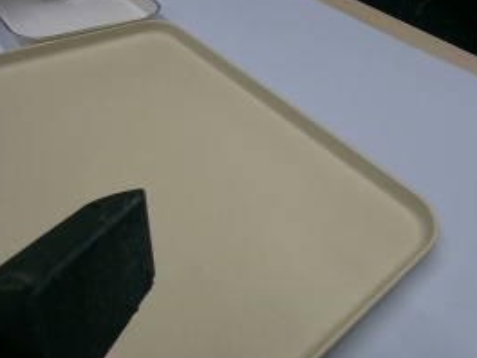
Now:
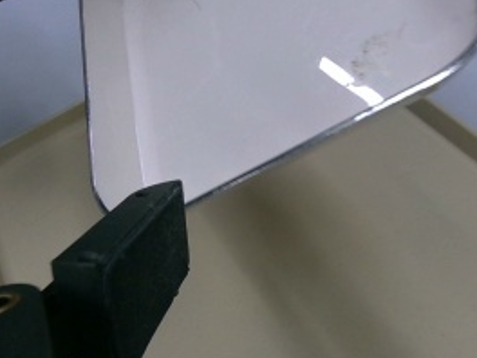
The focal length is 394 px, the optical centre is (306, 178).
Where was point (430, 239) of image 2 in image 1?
[242, 151]
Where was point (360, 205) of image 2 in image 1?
[198, 132]
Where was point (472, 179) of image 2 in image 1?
[275, 124]
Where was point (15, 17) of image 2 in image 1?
out of view
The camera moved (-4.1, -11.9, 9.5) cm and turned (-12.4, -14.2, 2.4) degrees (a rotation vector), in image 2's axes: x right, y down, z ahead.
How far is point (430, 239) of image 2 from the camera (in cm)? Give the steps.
Match in image 1: (242, 151)
Lens distortion: small
With the camera's turn undone = (242, 151) rotated by (12.4, 14.2, -2.4) degrees = (337, 64)
Disparity in y = 64 - 239 = -175 px
Pixels from centre = 64 - 178 = -114 px
Depth = (focal length · move down - pixels from centre · move ahead) / disparity = (394 · (-11.9) - (-114) · 9.5) / (-175) = (-4688.6 - (-1083)) / (-175) = -3605.6 / (-175) = 20.6 cm
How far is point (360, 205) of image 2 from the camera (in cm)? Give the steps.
Match in image 1: (198, 132)
Lens distortion: small
With the camera's turn undone = (198, 132) rotated by (12.4, 14.2, -2.4) degrees = (292, 48)
Disparity in y = 48 - 205 = -157 px
Pixels from centre = 48 - 178 = -130 px
Depth = (focal length · move down - pixels from centre · move ahead) / disparity = (394 · (-11.9) - (-130) · 9.5) / (-157) = (-4688.6 - (-1235)) / (-157) = -3453.6 / (-157) = 22.0 cm
